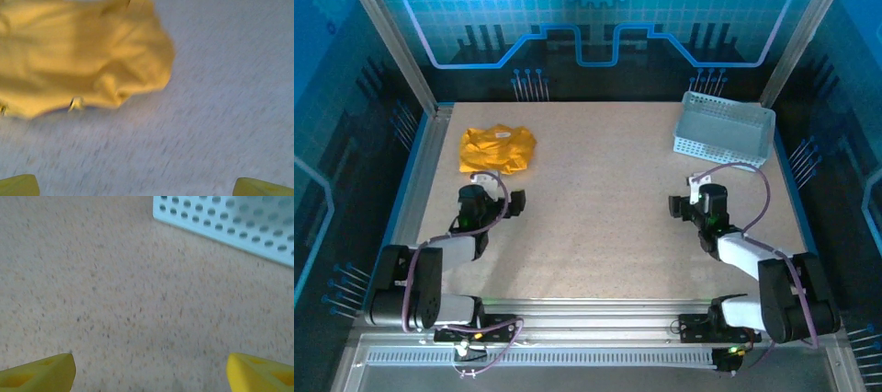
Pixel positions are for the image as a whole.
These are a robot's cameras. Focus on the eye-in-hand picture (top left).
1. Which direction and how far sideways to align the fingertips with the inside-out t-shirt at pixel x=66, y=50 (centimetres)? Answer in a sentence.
The left/right displacement of the inside-out t-shirt at pixel x=66, y=50 relative to the tool tip is 6.3 centimetres to the left.
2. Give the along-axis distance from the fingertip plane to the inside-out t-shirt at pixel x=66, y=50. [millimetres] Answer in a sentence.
To be level with the inside-out t-shirt at pixel x=66, y=50, the gripper must still advance 117 millimetres.
